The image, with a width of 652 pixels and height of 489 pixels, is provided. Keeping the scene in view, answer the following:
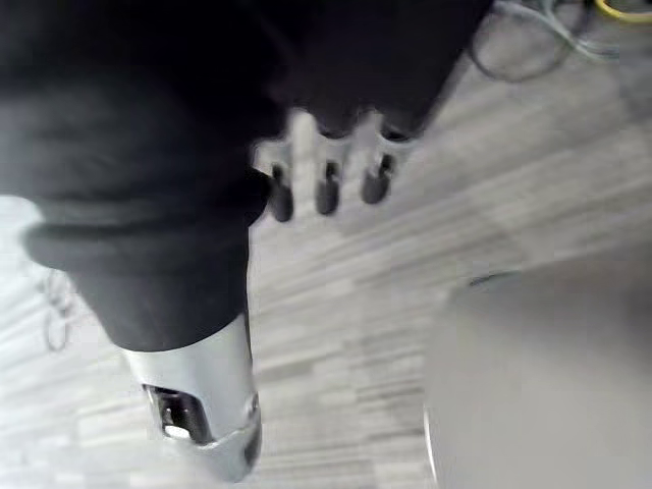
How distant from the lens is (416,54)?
74 mm

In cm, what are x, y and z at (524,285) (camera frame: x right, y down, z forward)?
(8.1, 1.2, 12.2)

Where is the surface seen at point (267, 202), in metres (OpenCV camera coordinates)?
(-0.012, -0.013, 0.075)

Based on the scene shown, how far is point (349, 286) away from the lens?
67.9 centimetres

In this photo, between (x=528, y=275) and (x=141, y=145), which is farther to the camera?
(x=528, y=275)

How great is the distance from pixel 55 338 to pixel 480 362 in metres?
1.574

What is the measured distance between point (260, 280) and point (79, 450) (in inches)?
36.65

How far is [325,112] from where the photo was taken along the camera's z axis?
0.280 feet

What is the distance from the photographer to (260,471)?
2.342ft

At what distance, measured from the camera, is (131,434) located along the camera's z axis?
0.924m

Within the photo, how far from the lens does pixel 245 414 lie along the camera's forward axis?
0.300ft

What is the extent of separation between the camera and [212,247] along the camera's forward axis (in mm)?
62

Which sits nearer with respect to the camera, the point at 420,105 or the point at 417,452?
the point at 420,105

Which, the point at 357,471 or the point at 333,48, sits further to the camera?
the point at 357,471

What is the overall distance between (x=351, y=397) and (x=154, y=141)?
0.681 meters

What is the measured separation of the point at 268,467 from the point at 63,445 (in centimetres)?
90.3

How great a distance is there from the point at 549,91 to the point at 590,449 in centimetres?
67.0

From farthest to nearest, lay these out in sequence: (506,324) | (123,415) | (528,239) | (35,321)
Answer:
(35,321) > (123,415) > (528,239) > (506,324)

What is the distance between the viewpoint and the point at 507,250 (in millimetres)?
558

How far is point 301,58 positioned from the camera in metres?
0.065

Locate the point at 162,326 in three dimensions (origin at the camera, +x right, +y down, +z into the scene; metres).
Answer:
(-0.033, 0.015, 0.065)

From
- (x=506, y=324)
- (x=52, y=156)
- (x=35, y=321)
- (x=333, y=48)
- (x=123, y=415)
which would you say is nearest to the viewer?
(x=52, y=156)

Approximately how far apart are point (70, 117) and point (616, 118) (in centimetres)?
73.2
